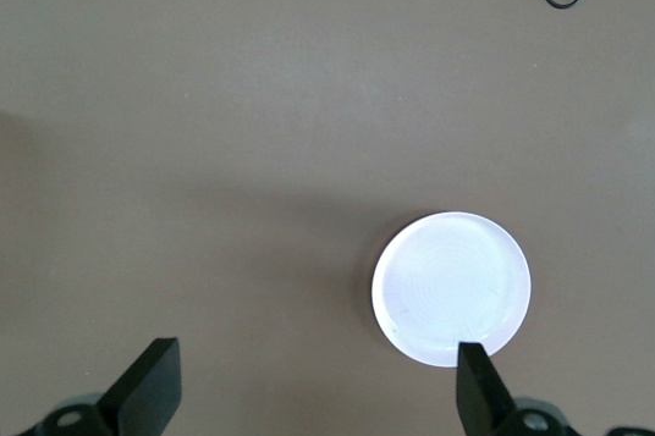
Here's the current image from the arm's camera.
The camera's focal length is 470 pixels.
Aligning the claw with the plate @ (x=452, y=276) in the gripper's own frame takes 13 centimetres to the right and 10 centimetres down.
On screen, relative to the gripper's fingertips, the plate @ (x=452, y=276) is higher.
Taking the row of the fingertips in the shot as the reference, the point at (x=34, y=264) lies above it.
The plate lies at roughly 56 centimetres from the camera.
